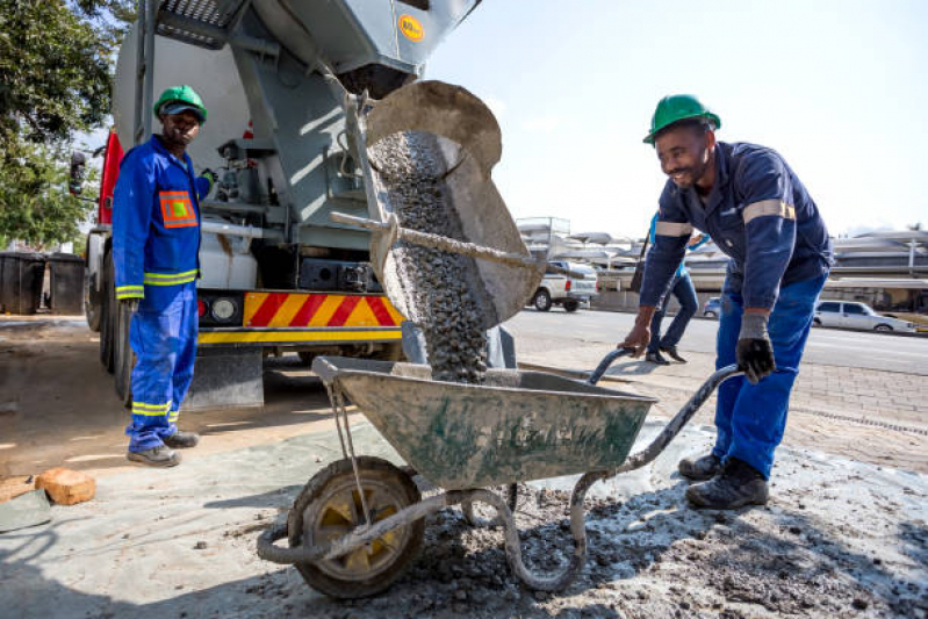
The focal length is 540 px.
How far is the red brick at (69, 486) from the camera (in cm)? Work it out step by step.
Edges: (35, 482), (96, 492)
True span ≈ 28.3 cm
Span in pixels = √((96 - 35)² + (492 - 482)²) = 62 px
Distance from the camera = focal length × true span / span in pixels = 540 × 28.3 / 62 = 246.5 cm
